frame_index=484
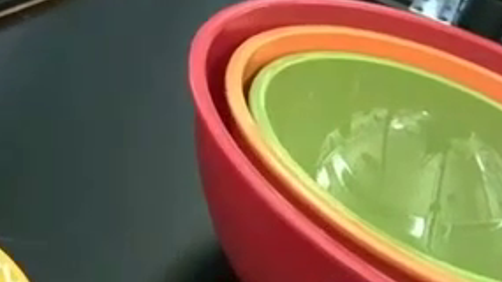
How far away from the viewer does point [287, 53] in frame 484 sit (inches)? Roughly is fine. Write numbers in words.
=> twelve inches
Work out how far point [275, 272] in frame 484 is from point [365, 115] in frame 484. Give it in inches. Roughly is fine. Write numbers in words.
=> six inches
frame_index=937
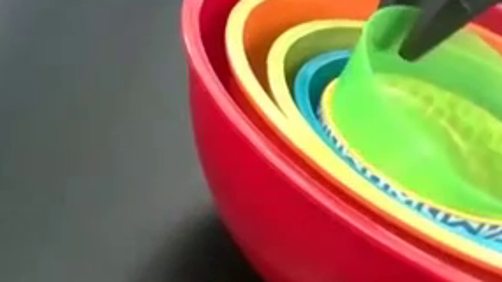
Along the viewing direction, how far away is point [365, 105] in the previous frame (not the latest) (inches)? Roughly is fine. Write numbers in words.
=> twelve inches
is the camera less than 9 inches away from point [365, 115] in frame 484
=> no
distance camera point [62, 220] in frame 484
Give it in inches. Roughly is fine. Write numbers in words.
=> eleven inches
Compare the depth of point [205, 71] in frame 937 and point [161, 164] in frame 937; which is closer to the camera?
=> point [205, 71] in frame 937
